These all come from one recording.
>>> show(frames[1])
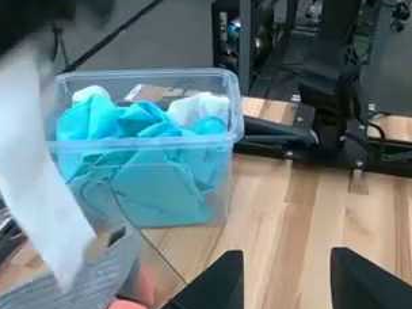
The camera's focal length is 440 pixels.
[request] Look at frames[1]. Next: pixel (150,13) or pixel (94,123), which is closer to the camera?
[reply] Pixel (94,123)
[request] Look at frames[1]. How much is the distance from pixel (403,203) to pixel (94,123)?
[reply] 436 millimetres
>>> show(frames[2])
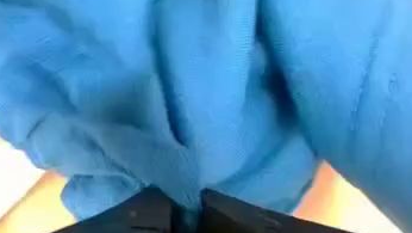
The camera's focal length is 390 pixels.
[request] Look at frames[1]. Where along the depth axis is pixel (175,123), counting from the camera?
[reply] 566 millimetres
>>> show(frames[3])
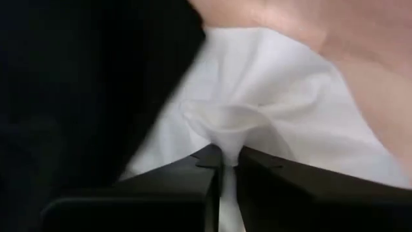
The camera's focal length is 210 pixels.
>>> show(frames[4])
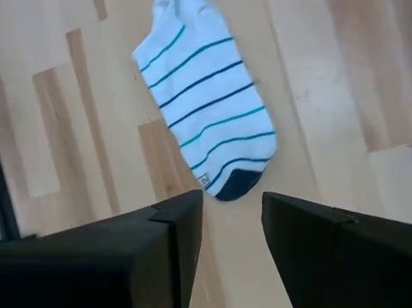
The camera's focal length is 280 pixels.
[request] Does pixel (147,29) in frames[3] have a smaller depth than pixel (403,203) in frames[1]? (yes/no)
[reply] Yes
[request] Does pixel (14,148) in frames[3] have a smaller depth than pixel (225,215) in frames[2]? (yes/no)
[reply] No
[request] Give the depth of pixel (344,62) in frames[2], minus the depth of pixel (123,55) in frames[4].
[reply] -127 millimetres
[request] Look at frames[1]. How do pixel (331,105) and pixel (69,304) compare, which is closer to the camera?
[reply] Pixel (69,304)
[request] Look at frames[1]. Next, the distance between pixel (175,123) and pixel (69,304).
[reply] 253 millimetres
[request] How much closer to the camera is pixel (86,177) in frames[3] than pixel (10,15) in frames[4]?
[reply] 139 millimetres
